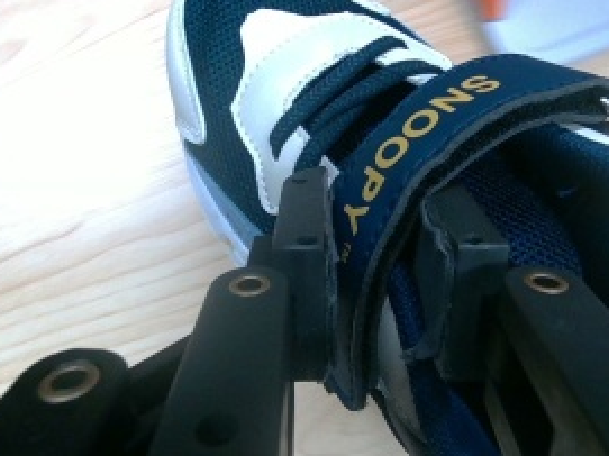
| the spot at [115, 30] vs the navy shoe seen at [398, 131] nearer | The navy shoe seen at [398, 131]. |
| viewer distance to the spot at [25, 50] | 24.3 centimeters. |
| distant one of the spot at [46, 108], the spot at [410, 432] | The spot at [46, 108]. |
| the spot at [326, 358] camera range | 9.0 centimeters. |
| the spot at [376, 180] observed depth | 9.8 centimeters. |
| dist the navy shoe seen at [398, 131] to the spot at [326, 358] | 4.8 centimeters. |
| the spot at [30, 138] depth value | 23.7 centimeters. |
